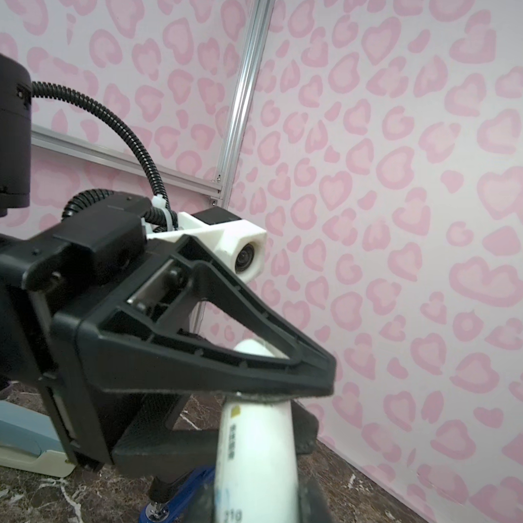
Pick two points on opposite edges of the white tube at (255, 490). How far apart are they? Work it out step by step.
True span: about 2.2 cm
Opposite edges: (215, 490), (297, 490)
Span in the image = 297 - 215 = 82 px
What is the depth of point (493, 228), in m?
0.519
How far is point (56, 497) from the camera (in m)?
0.403
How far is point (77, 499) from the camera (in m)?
0.407
